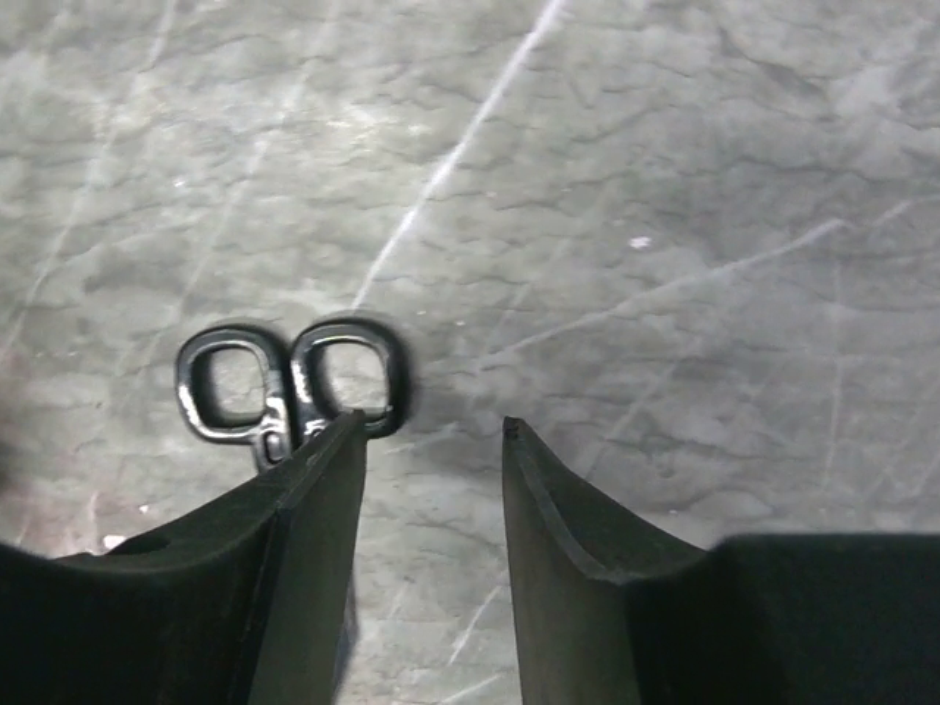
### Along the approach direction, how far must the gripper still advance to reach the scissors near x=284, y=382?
2.2cm.

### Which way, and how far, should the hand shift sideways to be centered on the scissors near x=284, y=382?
Left 4.0cm.

